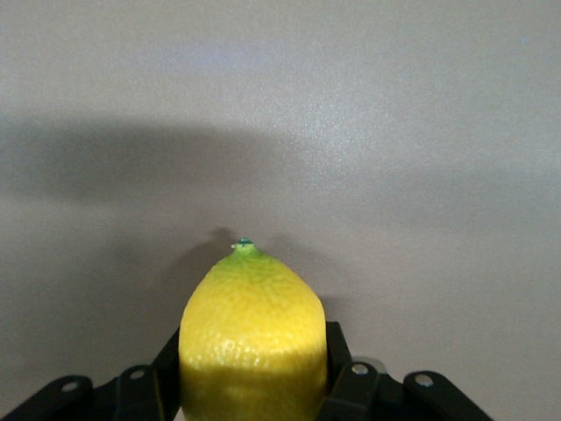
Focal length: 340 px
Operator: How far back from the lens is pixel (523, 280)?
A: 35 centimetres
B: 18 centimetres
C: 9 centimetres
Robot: B
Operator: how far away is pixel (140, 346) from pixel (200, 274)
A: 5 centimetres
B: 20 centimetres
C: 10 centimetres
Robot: A
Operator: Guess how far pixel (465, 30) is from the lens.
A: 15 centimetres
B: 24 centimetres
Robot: A
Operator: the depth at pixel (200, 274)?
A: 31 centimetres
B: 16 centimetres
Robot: B
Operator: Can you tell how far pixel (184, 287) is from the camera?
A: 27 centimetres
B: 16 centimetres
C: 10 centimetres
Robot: B
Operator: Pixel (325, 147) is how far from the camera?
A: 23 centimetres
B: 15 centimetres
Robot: B
